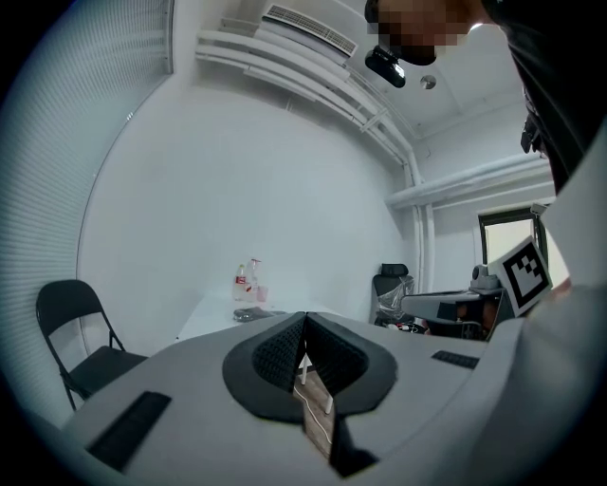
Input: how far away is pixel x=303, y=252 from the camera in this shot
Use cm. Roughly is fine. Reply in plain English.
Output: Seen from the camera, pixel x=303, y=252 lies at a depth of 119 cm.
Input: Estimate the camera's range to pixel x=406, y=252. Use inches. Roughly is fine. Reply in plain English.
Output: The depth of pixel x=406, y=252 is 80 in.
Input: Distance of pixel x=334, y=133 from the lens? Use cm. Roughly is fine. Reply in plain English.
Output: The distance from the camera to pixel x=334, y=133 is 160 cm.
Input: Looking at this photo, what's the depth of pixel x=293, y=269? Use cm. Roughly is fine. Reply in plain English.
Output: In this image, the depth of pixel x=293, y=269 is roughly 113 cm.
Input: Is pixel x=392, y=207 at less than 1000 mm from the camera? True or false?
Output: False
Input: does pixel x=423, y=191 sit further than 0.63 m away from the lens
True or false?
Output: True
